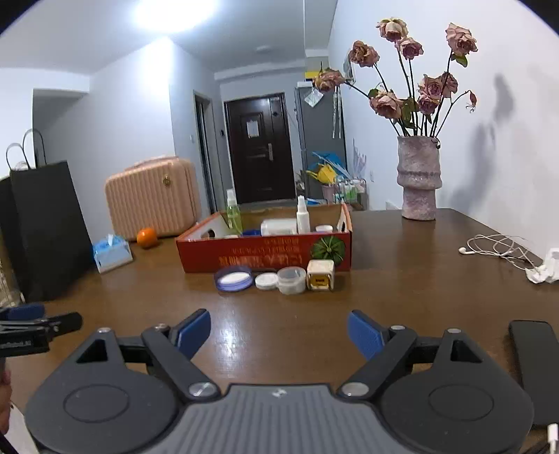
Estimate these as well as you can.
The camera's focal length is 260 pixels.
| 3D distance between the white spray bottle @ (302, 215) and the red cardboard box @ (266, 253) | 185 millimeters |
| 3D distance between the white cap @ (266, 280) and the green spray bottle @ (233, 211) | 275 millimeters |
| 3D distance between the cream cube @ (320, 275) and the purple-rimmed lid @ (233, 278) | 154 millimeters |
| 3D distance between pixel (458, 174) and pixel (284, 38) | 3512 millimeters |
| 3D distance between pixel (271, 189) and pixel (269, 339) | 4799 millimeters |
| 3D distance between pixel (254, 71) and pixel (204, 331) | 4979 millimeters |
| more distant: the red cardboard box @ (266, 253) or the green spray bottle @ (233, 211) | The green spray bottle |
